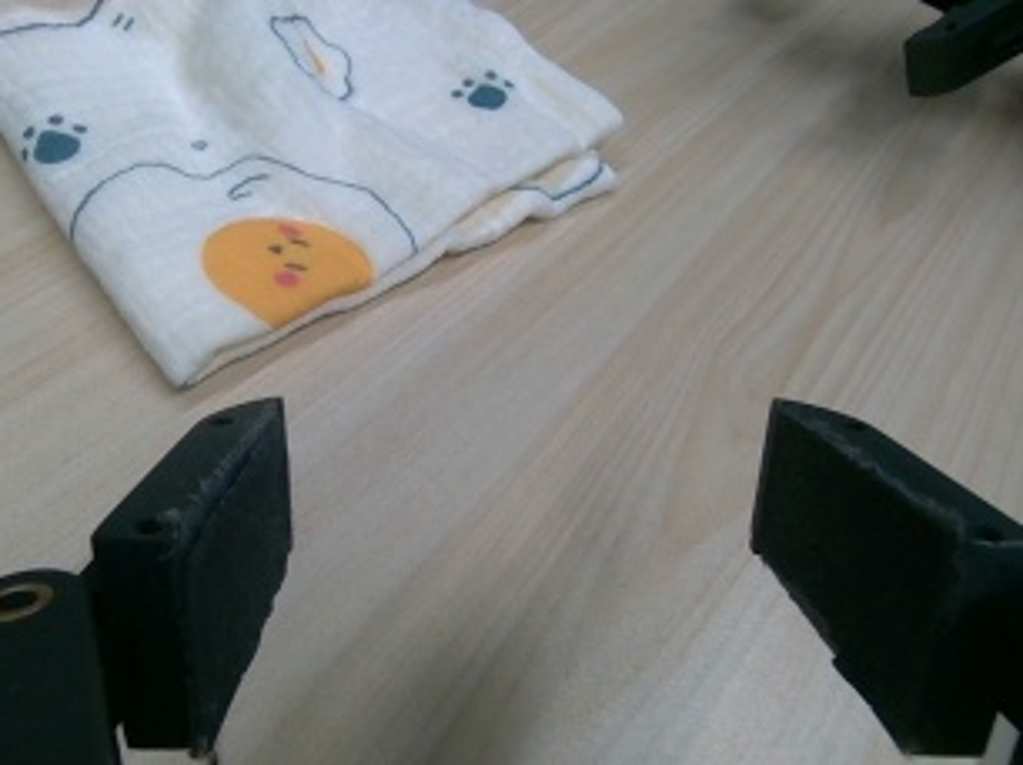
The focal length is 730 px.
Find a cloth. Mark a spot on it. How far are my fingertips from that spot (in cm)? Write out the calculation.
Where the fingertips would meet: pixel (523, 449), depth ≈ 11.4 cm
Cloth: pixel (272, 148), depth ≈ 18.3 cm
Forward = object depth - fingertip depth = 18.3 - 11.4 = 6.9 cm
Right of the fingertips ≈ -5.7 cm
Down from the fingertips ≈ -7.1 cm
Distance = sqrt(forward^2 + right^2 + down^2) = sqrt(6.9^2 + (-5.7)^2 + (-7.1)^2) = 11.4 cm
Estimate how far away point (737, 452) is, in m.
0.173
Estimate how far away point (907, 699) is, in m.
0.072
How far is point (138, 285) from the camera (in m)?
0.156
